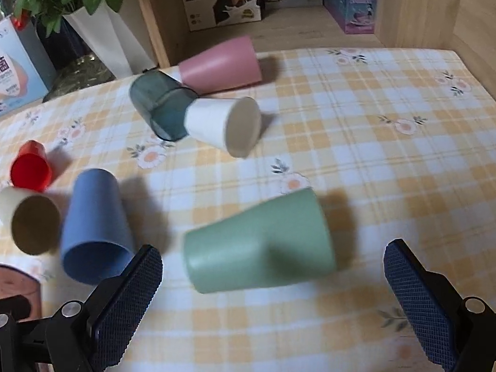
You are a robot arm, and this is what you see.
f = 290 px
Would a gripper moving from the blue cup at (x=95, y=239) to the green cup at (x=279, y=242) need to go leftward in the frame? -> no
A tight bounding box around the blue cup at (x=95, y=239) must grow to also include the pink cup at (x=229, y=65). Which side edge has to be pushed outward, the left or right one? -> right
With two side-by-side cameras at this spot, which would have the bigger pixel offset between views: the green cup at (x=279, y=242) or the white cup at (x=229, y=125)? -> the green cup
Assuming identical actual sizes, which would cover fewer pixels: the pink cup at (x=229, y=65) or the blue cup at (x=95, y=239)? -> the pink cup
